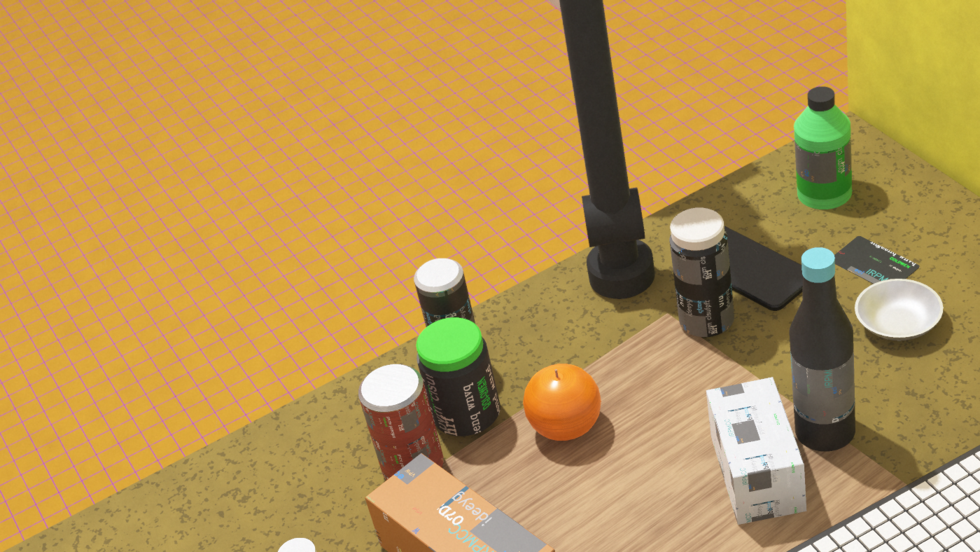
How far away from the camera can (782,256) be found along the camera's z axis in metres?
1.84

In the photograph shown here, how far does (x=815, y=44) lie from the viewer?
3729 millimetres

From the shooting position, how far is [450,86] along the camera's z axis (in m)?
3.84

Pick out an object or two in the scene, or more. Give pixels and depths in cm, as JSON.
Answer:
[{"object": "jar", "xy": [458, 377], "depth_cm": 165.8}]

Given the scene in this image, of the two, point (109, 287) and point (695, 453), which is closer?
point (695, 453)

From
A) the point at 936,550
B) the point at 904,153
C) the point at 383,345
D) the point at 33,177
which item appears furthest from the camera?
the point at 33,177

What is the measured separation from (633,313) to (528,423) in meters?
0.20

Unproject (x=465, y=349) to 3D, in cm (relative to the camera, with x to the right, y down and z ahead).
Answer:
(-2.5, 7.5, 165.6)

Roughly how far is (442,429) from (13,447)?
169.3 cm

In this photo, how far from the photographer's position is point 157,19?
4.30 meters

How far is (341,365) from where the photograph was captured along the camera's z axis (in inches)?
125.31

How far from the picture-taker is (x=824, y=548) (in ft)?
4.97

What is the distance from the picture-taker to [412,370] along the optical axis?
5.354 ft

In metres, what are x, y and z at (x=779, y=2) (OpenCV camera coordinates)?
(0.690, -0.652, 3.882)

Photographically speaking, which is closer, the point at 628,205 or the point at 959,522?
the point at 959,522

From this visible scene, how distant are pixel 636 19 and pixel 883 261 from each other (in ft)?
7.21

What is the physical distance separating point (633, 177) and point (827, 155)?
1627 millimetres

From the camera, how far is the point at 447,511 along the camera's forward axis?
1.55 m
